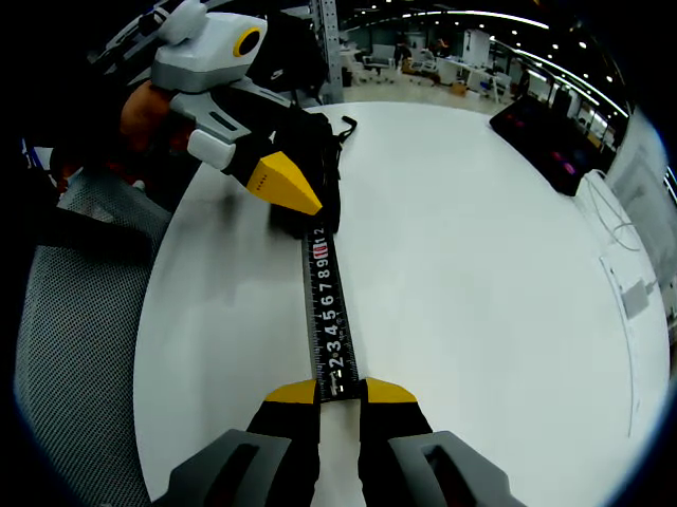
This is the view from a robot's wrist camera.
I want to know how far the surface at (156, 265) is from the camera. Depth: 19.7cm.
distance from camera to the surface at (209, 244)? Roughly 20.2cm from the viewpoint.
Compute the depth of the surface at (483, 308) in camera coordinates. 14.4cm or so.
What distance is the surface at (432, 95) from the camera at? 227.0cm or so.
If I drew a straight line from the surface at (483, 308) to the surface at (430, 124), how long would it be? Approximately 31.7cm.
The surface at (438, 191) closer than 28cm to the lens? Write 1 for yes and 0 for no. 1
